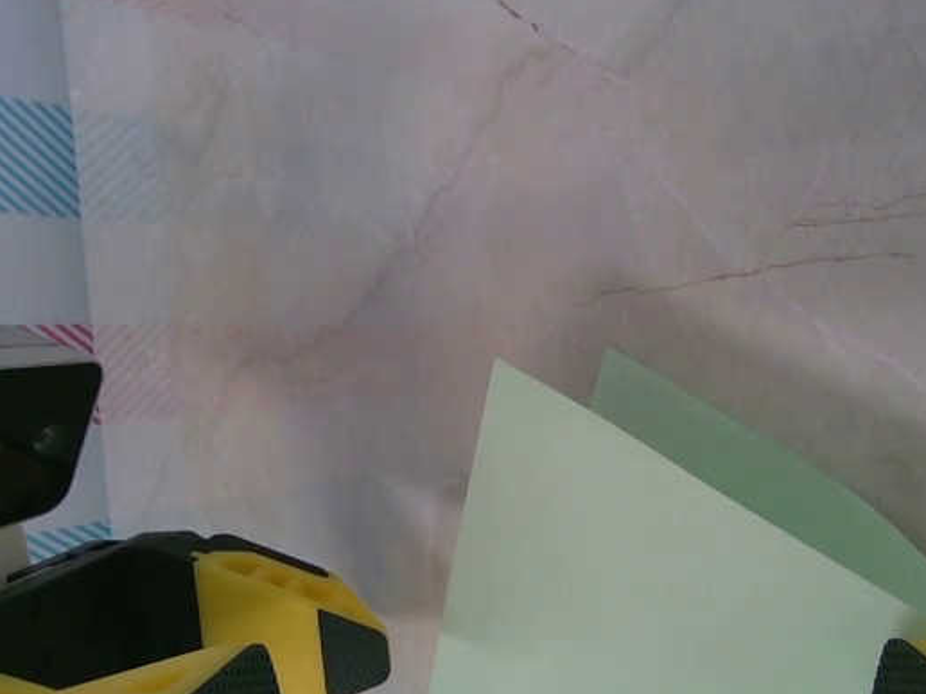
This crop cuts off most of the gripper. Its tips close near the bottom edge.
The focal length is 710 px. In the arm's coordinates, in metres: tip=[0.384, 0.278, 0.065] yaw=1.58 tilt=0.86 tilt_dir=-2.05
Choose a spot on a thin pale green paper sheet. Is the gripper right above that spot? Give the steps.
Thin pale green paper sheet: pixel (654, 671)
Where the gripper would land: (722, 609)
Gap right in the image ≈ -0.014 m
Gap up in the image ≈ -0.015 m
Image right, in the arm's axes = (cos(yaw), sin(yaw)) = (cos(1.58), sin(1.58)) = (-0.009, 1.000)
Image up, in the arm's axes = (-sin(yaw), cos(yaw)) = (-1.000, -0.009)
Move = gap right × image right + gap up × image up = -0.014 × (-0.009, 1.000) + (-0.015) × (-1.000, -0.009) = (0.015, -0.014) m
Goal = tip + move = (0.384, 0.278) + (0.015, -0.014) = (0.399, 0.264) m
Length of the move = √(0.015² + (-0.014)²) = 0.021 m
Lined up (within 0.02 m)? 0.021 ≥ 0.02, so no
